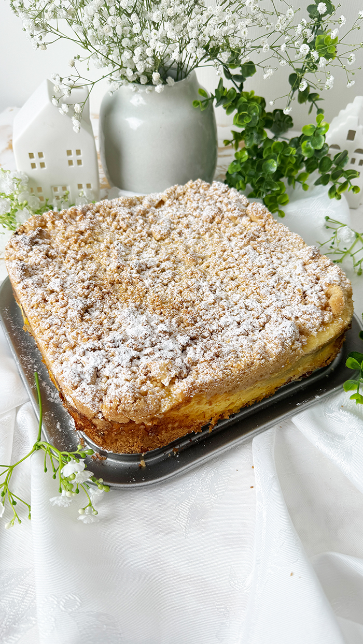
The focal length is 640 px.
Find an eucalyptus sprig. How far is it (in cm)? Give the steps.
Position in the image: (276, 152)
Opposite edges: (200, 92), (340, 198)
Size in the image = √((340 − 200)² + (198 − 92)²) = 176 px
Physical size ≈ 18.3 cm
Distance = focal length × physical size ÷ size in the image = 640 × 18.3 ÷ 176 = 66.5 cm
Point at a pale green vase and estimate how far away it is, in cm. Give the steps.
Position in the image: (156, 137)
Opposite edges: (100, 144), (216, 129)
Size in the image = √((216 − 100)² + (144 − 129)²) = 117 px
Physical size ≈ 12.1 cm
Distance = focal length × physical size ÷ size in the image = 640 × 12.1 ÷ 117 = 66.2 cm
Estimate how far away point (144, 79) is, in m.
0.620
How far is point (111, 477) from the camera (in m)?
0.468
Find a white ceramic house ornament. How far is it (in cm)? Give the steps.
Position in the image: (55, 147)
Opposite edges: (39, 86), (73, 202)
Size in the image = √((73 − 39)² + (202 − 86)²) = 121 px
Physical size ≈ 12.2 cm
Distance = focal length × physical size ÷ size in the image = 640 × 12.2 ÷ 121 = 64.5 cm
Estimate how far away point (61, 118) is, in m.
0.621
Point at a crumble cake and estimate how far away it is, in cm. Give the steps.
Position in the image: (172, 309)
Opposite edges: (23, 311), (350, 306)
Size in the image = √((350 − 23)² + (311 − 306)²) = 327 px
Physical size ≈ 26.3 cm
Distance = focal length × physical size ÷ size in the image = 640 × 26.3 ÷ 327 = 51.5 cm
